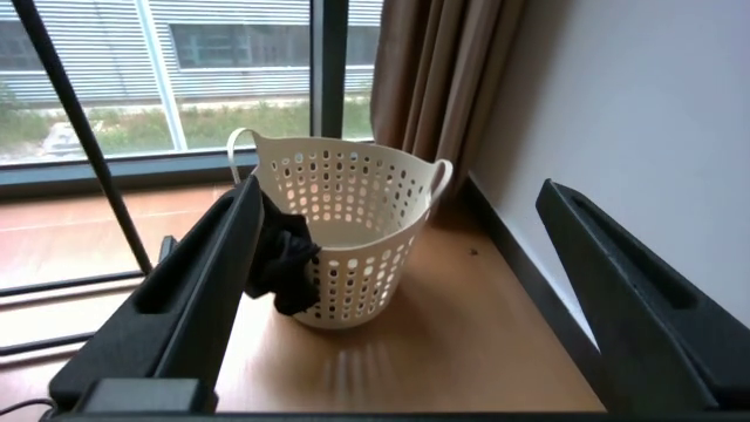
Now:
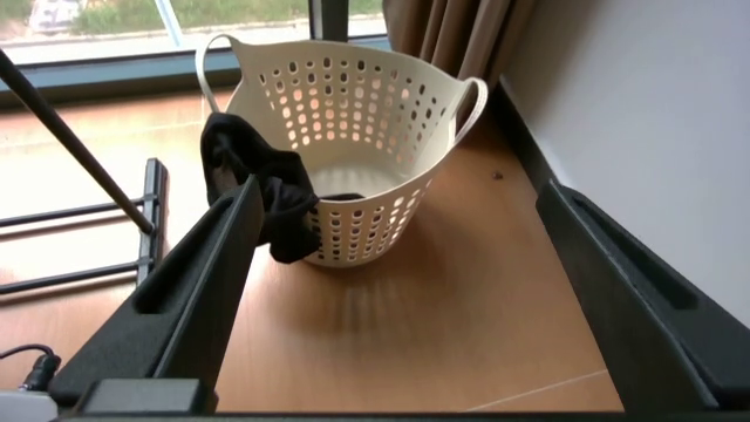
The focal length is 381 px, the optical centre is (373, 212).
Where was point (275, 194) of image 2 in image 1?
[286, 242]
